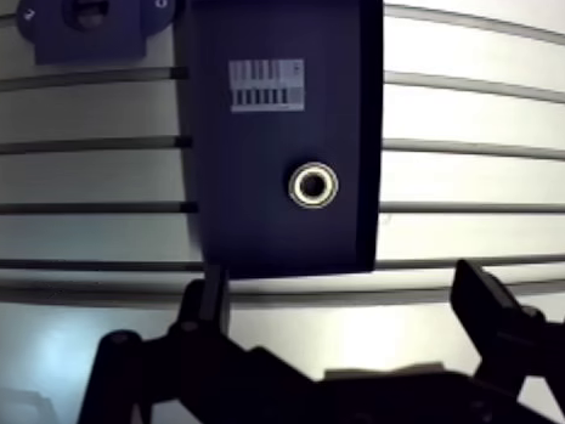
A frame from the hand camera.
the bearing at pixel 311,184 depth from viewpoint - 0.335 m
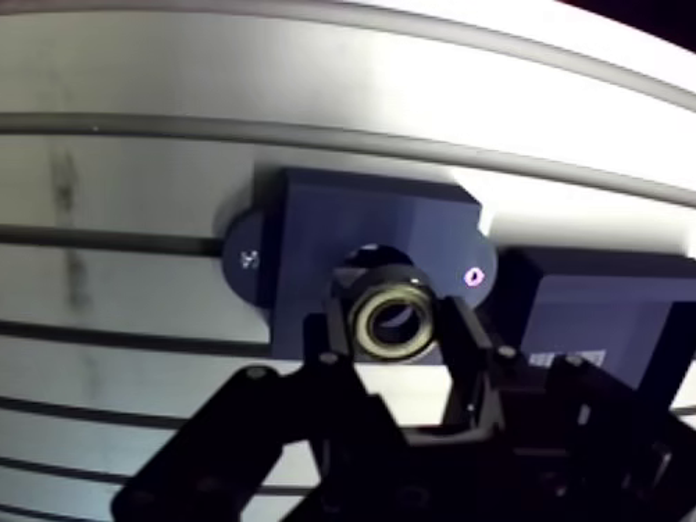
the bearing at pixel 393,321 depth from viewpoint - 0.181 m
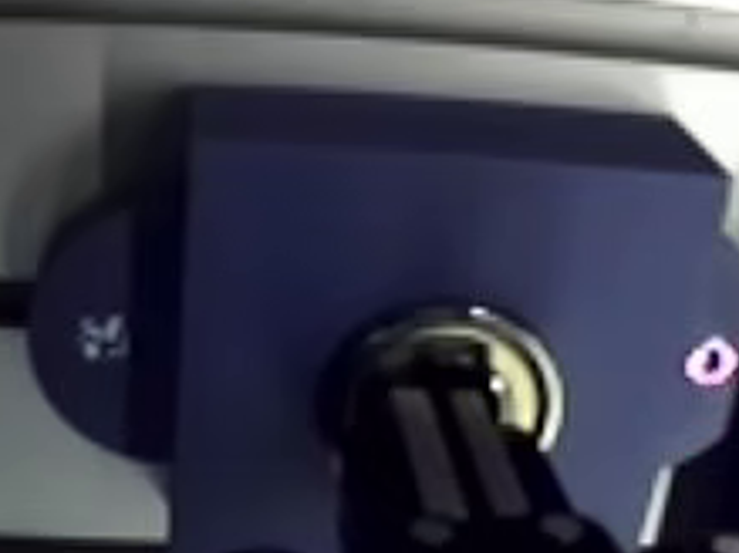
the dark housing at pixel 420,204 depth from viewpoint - 0.173 m
